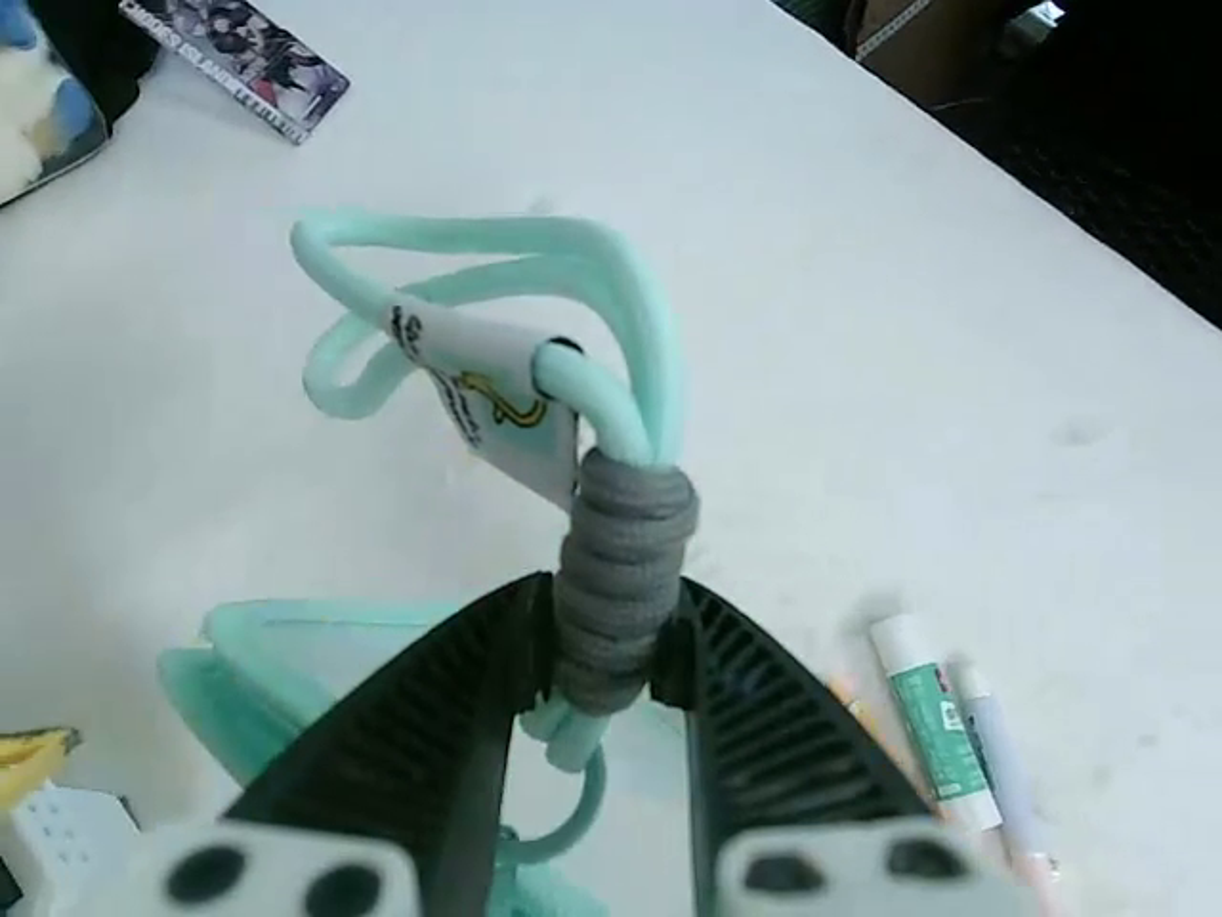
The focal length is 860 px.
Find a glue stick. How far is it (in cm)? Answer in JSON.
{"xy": [923, 696], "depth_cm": 34.3}
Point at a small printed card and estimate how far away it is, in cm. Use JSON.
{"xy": [226, 39], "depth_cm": 43.4}
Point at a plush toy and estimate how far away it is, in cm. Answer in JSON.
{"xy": [48, 113], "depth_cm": 39.4}
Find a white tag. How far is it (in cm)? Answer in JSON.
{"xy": [478, 358], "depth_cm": 12.1}
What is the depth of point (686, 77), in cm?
47.6
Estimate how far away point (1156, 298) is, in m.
0.447
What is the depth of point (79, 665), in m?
0.328
